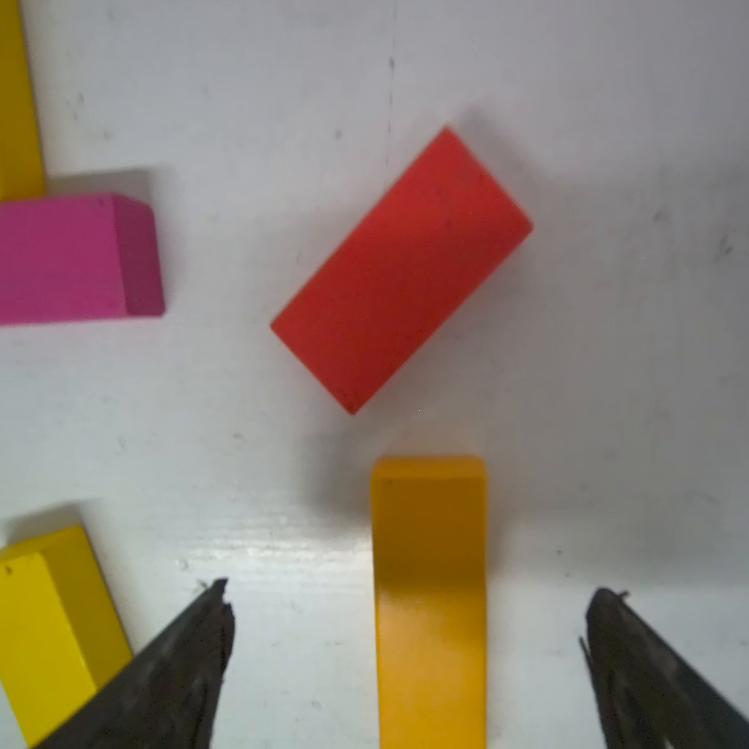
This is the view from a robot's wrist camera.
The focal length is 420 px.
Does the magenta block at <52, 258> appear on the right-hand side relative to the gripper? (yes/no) No
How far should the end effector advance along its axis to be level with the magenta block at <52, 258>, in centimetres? Approximately 4 centimetres.
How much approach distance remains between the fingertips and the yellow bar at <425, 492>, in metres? 0.02 metres ahead.
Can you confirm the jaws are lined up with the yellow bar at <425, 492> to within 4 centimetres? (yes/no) Yes
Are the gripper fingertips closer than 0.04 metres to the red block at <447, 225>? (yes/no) No
